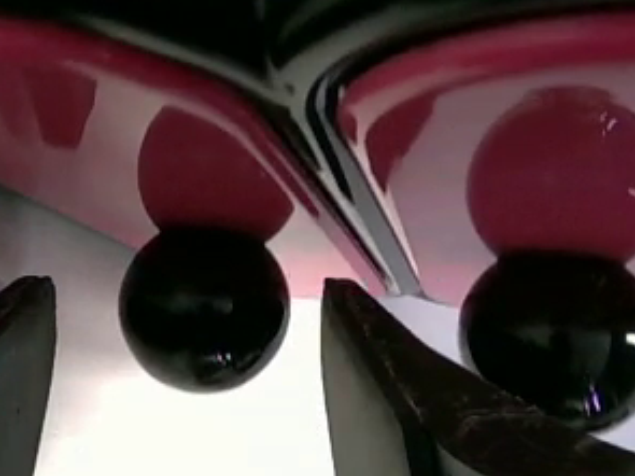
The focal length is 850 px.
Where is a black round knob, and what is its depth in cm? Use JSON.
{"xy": [203, 294], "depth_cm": 14.1}
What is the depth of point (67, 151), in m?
0.11
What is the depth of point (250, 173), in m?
0.11
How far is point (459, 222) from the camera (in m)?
0.12
